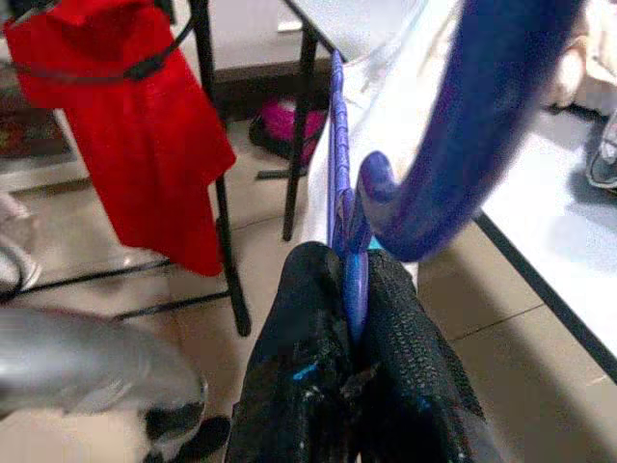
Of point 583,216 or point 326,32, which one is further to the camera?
point 326,32

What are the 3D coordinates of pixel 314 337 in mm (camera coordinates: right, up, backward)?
(1, -17, -60)

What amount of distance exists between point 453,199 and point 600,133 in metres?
0.433

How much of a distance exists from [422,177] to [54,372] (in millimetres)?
432

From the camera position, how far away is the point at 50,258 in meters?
1.053

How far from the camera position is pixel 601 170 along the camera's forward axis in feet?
1.107

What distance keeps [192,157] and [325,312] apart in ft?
1.950

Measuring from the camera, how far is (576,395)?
2.833ft

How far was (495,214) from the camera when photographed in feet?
1.001

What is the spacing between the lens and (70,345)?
0.380 metres

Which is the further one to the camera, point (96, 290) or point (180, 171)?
point (96, 290)

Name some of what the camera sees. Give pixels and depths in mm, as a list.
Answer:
- hook [463, 135]: 44 mm
- red cloth [126, 124]: 570 mm

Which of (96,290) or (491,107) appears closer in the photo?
(491,107)

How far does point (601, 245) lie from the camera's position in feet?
0.958

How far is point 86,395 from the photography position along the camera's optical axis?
398mm

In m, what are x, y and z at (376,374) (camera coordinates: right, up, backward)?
(0.011, -0.023, -0.061)

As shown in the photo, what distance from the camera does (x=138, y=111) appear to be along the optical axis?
0.553 meters

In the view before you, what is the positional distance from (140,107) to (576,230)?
537 millimetres
